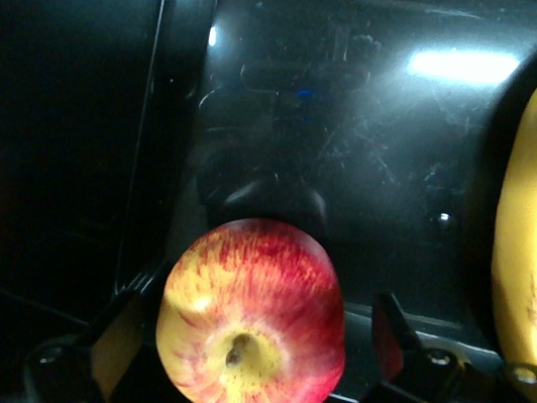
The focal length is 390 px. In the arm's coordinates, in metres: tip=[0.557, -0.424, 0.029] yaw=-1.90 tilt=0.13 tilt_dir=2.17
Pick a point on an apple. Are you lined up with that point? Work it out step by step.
Apple: pixel (252, 311)
Spot straight below the gripper: (257, 312)
Gap right in the picture ~ 0.003 m
Gap up in the picture ~ 0.021 m
Picture right, in the arm's axes = (cos(yaw), sin(yaw)) = (cos(-1.90), sin(-1.90)) = (-0.323, -0.946)
Picture up, in the arm's axes = (-sin(yaw), cos(yaw)) = (0.946, -0.323)
Move = gap right * picture right + gap up * picture up = 0.003 * (-0.323, -0.946) + 0.021 * (0.946, -0.323) = (0.019, -0.010) m
Goal = tip + move = (0.557, -0.424) + (0.019, -0.010) = (0.576, -0.434) m
Length of the move = sqrt(0.019**2 + (-0.010)**2) = 0.021 m
Lined up (within 0.02 m)? 0.021 >= 0.02, so no
